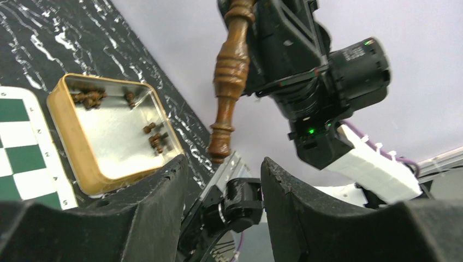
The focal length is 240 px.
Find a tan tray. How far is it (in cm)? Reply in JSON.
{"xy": [113, 155], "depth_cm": 40.5}
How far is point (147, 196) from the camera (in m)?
0.082
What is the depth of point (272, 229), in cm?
10.6
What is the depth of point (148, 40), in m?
0.670
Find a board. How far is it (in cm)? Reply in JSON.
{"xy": [33, 174], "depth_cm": 30.2}
